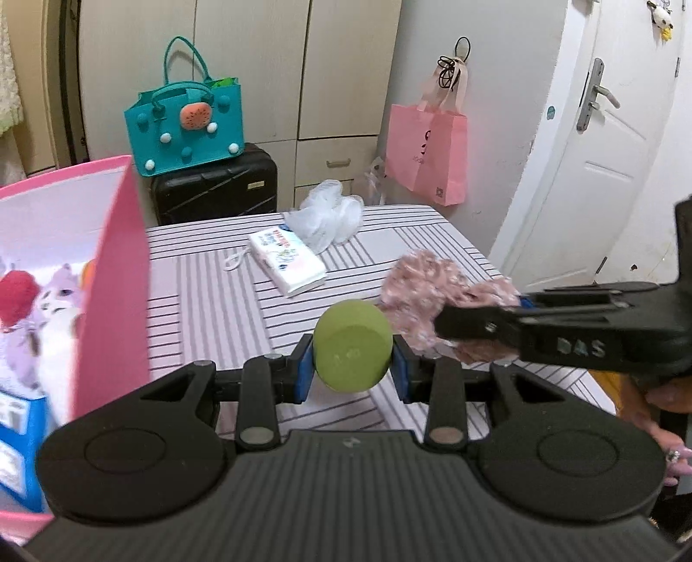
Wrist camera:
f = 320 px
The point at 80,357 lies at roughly 8.9 centimetres from the camera.
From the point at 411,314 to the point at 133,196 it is 24.7 centimetres.
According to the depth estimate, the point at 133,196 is 23.3 centimetres from the camera.
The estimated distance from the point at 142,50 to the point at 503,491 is 103.1 centimetres.
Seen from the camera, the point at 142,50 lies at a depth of 59.7 centimetres.
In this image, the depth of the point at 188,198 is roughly 75.2 centimetres.
